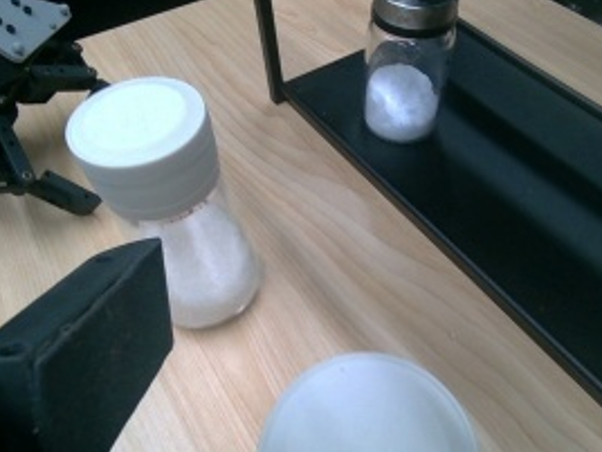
[request] What distance is the surface at (266, 176) from the camera at? Round it.
[reply] approximately 0.36 meters
[request] Quick one: the surface at (362, 124) or the surface at (324, 309), which is farther out from the camera?
[reply] the surface at (362, 124)
[request] Depth to the black two-tier rack seen at (564, 210), please. Round it.
[reply] approximately 0.30 meters
[request] Can you see a small silver-lidded jar?
[reply] yes
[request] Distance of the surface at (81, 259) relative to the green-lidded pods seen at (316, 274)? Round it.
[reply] no green-lidded pods in view
